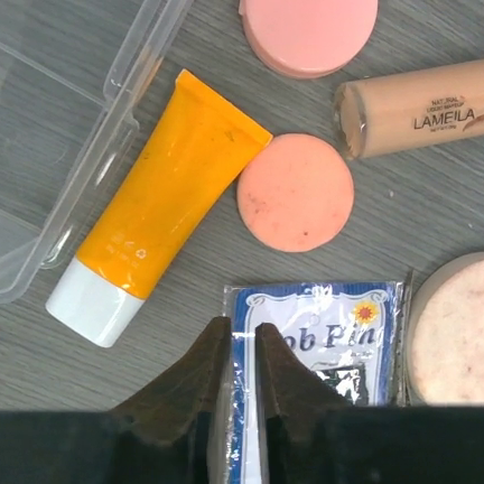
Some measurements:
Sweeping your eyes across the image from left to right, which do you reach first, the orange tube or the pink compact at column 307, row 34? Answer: the orange tube
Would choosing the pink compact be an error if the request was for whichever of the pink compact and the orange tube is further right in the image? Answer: no
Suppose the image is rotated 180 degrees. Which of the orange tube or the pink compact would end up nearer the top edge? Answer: the orange tube
